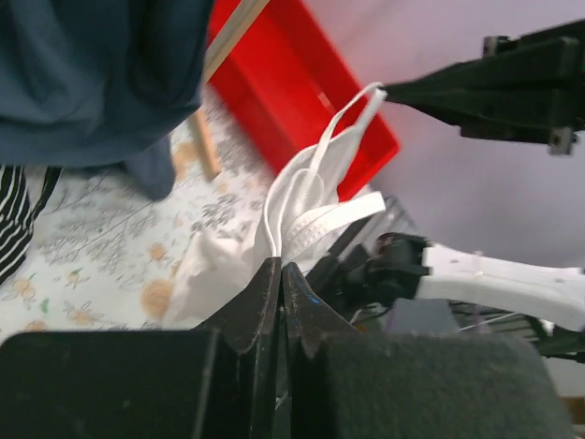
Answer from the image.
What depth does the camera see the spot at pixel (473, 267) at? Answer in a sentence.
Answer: The spot at pixel (473, 267) sits about 47.4 centimetres away.
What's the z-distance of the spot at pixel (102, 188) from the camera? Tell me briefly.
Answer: 40.1 centimetres from the camera.
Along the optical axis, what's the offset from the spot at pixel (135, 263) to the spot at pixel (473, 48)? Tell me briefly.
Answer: Close to 22.3 centimetres.
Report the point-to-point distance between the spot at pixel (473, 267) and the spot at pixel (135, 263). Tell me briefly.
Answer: 41.1 centimetres or so.
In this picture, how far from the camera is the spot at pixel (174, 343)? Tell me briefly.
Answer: 3.3 centimetres from the camera.
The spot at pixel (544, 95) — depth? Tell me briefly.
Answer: Roughly 23.0 centimetres from the viewpoint.
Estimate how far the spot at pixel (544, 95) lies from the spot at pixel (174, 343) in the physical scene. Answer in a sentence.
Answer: I'd say 27.3 centimetres.
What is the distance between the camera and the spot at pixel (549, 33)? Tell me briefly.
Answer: 24.1 centimetres.
